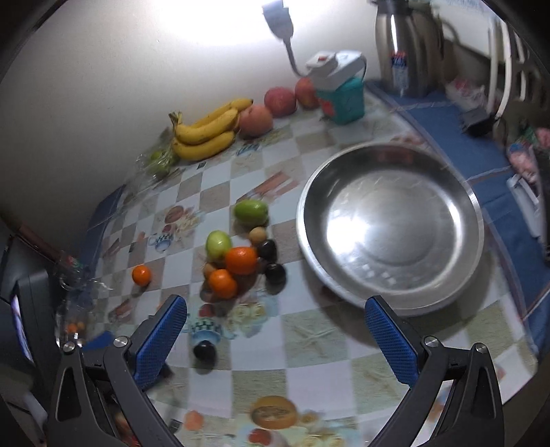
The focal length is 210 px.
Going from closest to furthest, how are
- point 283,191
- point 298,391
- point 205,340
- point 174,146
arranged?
1. point 298,391
2. point 205,340
3. point 283,191
4. point 174,146

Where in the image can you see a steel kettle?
(406,48)

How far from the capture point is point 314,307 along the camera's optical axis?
21.8 cm

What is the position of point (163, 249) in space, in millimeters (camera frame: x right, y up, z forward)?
(-205, -25, 351)

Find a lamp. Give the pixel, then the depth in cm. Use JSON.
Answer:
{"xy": [342, 93], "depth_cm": 29.0}

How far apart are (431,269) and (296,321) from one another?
164mm

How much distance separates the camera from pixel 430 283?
17.9 centimetres

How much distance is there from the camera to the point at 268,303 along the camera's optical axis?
0.784ft

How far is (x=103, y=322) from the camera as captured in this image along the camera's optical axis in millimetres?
323

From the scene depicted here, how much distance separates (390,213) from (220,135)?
0.376 m

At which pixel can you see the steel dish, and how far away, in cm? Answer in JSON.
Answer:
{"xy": [390, 227], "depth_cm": 23.0}

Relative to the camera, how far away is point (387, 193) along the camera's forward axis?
0.252 metres

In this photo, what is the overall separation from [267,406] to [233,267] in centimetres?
16.8

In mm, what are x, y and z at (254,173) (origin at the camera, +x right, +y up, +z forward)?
(-34, 111, 358)

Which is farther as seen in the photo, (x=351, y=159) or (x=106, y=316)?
(x=106, y=316)

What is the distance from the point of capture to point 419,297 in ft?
0.560

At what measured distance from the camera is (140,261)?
1.191 feet

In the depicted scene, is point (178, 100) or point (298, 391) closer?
point (298, 391)

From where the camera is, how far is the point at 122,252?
1.326 ft

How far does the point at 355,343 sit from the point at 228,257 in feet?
0.572
